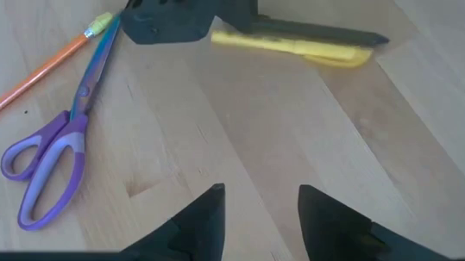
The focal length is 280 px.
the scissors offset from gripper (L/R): 15.9 centimetres to the left
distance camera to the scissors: 23.6 centimetres
